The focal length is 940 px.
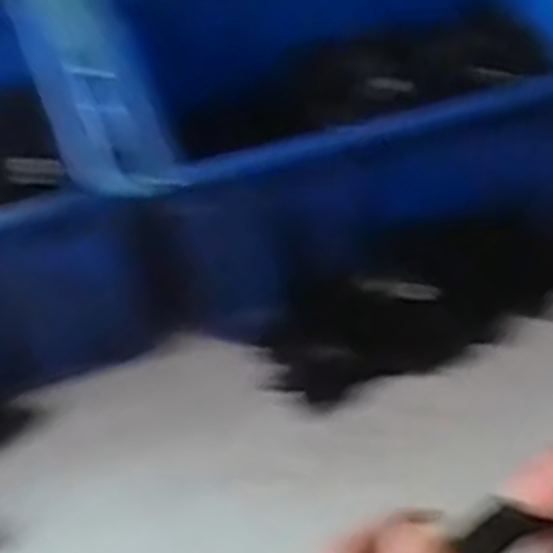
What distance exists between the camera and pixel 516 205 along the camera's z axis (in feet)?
1.863

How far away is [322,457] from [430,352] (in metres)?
0.097

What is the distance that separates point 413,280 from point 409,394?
0.068 metres

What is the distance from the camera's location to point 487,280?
0.562 m

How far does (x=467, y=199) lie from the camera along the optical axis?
561 mm

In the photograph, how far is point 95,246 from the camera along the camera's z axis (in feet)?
1.647

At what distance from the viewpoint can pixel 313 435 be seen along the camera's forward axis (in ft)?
1.690

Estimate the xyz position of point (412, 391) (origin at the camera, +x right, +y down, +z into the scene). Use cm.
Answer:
(7.8, 6.6, 53.3)

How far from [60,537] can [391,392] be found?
0.639 feet

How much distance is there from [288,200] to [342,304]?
0.074m

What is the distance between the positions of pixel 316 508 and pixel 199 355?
117 mm

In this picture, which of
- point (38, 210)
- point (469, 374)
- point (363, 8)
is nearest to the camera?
point (38, 210)

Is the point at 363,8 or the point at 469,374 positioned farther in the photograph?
the point at 363,8

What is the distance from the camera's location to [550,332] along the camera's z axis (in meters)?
0.568

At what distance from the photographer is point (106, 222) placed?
497mm

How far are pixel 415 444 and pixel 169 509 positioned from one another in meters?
0.136

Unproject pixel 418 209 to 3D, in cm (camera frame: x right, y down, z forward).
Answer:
(8.3, -4.0, 54.9)

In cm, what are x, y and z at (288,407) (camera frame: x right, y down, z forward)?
(0.7, 7.4, 52.6)

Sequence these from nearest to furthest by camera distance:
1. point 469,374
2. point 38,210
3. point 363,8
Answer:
point 38,210 → point 469,374 → point 363,8

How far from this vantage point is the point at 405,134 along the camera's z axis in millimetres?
539

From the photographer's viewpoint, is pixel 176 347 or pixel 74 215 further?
pixel 176 347

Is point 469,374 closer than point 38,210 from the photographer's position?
No

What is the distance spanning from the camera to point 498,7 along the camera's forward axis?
0.726 metres
